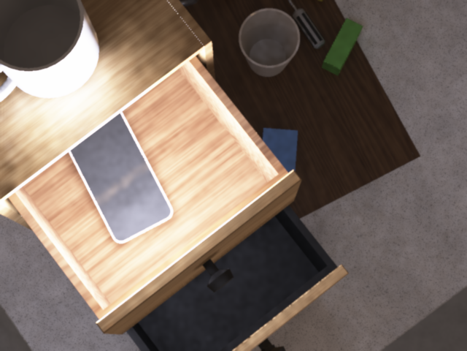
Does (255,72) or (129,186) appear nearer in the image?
(129,186)

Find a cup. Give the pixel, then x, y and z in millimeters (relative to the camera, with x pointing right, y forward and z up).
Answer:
[268,41], at (55, 1634, 207)

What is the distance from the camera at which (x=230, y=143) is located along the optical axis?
111.3 centimetres

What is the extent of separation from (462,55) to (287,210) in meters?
0.615

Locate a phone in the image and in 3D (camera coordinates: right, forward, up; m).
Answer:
(121, 180), at (-0.117, 1.099, -0.006)

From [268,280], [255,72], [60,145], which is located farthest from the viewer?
[255,72]

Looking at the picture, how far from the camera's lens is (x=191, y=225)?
3.608 ft

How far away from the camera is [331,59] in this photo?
1593mm

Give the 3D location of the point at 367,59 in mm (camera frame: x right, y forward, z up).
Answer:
(207, 1633, 179)

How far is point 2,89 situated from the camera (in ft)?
3.063

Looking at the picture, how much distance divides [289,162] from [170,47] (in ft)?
2.078

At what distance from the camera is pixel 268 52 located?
1632 mm

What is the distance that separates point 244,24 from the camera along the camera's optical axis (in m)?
1.535

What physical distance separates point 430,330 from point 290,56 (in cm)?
111.8

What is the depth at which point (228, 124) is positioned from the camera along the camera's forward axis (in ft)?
3.505

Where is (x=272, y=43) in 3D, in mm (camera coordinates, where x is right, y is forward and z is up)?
(60, 1634, 204)

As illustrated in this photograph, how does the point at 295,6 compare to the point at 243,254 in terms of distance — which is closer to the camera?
the point at 243,254

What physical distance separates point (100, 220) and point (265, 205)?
0.224m

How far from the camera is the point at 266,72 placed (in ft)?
5.185
